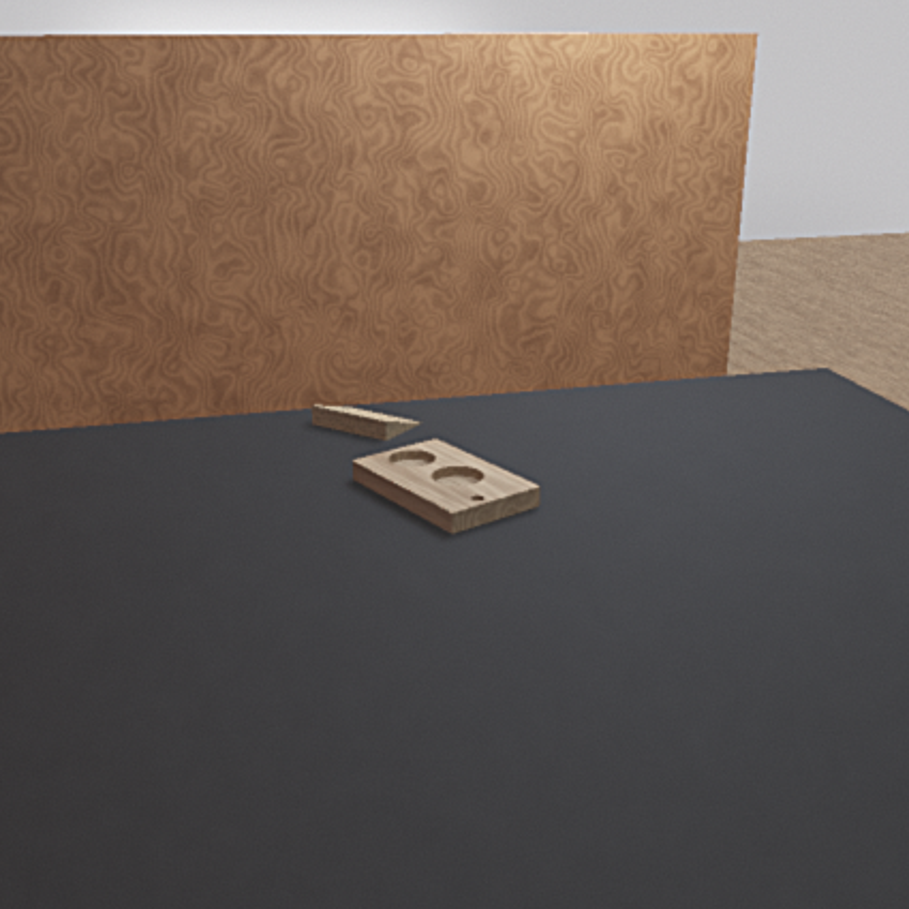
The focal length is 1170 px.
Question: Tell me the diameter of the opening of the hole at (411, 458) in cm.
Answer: 4.2

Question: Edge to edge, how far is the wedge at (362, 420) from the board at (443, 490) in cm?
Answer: 6.4

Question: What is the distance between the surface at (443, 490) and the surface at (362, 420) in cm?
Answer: 19.8

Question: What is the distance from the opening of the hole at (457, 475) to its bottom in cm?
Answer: 0.9

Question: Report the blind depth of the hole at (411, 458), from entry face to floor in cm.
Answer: 0.9

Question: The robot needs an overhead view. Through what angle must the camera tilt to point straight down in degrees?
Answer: 69

